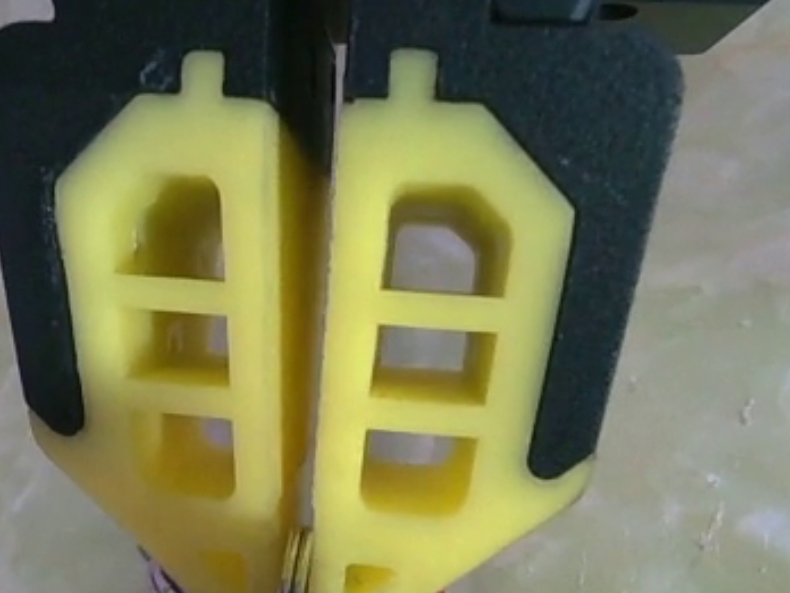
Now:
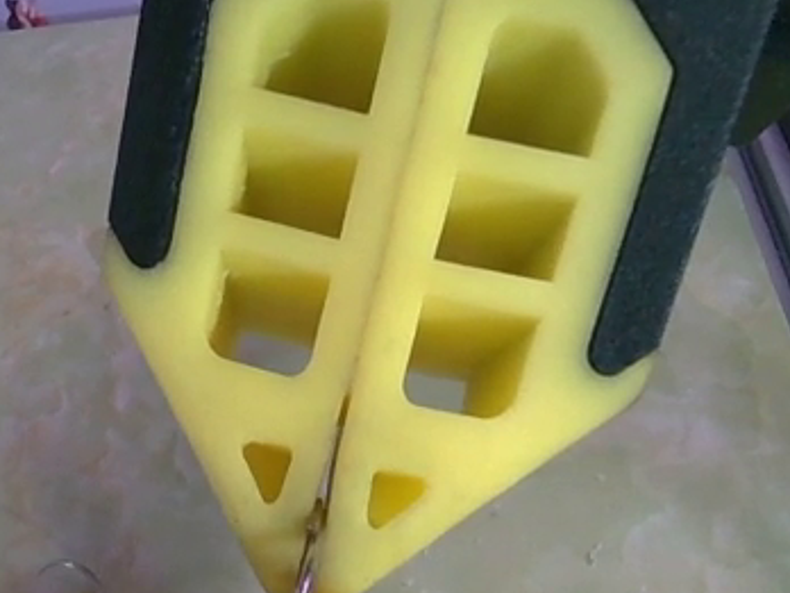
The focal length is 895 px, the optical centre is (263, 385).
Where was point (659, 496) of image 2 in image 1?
out of view
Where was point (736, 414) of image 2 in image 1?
out of view
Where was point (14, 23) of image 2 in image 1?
out of view
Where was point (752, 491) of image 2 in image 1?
out of view
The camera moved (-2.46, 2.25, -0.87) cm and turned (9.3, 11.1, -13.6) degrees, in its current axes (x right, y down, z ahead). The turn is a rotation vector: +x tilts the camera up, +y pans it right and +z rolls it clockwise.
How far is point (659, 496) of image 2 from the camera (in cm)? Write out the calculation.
Match in image 1: out of view, so can't triangulate
Depth ≈ 27.5 cm
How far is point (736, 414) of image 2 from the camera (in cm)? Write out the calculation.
Match in image 1: out of view, so can't triangulate
Depth ≈ 29.2 cm
